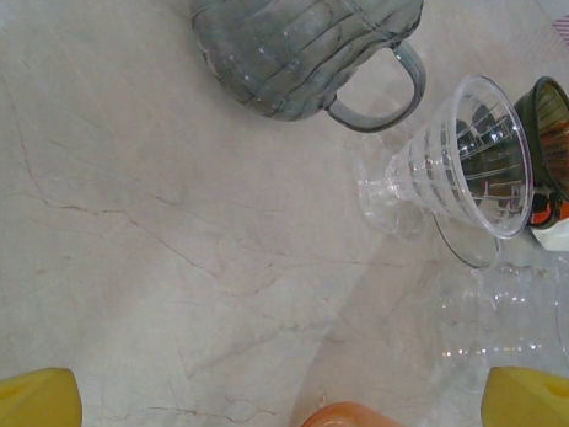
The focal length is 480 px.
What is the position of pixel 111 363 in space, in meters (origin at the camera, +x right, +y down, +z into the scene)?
(-0.076, 0.066, 0.210)

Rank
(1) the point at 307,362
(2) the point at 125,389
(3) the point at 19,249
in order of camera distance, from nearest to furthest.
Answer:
(3) the point at 19,249
(2) the point at 125,389
(1) the point at 307,362

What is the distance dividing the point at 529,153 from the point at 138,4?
0.897ft

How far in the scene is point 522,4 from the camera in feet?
2.038

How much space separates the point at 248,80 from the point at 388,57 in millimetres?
183

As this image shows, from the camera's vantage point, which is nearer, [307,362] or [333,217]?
[307,362]

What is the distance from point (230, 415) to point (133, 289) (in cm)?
8.3

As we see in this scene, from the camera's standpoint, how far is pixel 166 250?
0.236 meters

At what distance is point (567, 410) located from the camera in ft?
0.234

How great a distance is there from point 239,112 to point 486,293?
0.967 ft

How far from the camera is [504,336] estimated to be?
0.451m

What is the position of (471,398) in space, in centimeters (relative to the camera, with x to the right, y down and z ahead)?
(15.4, 15.2, 39.9)

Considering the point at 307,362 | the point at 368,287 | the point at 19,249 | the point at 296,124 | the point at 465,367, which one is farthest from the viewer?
the point at 465,367

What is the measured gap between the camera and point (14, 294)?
0.620ft

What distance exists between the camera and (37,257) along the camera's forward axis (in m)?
0.197

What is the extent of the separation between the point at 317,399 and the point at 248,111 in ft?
0.576

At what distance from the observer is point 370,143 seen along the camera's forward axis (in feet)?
1.167

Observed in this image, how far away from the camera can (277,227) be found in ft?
0.940

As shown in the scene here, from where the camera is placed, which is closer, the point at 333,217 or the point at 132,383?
the point at 132,383

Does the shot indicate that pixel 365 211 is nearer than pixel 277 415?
No

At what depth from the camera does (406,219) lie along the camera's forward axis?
373 mm

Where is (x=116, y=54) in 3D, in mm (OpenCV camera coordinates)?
(-83, -78, 234)

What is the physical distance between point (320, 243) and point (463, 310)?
0.581 ft
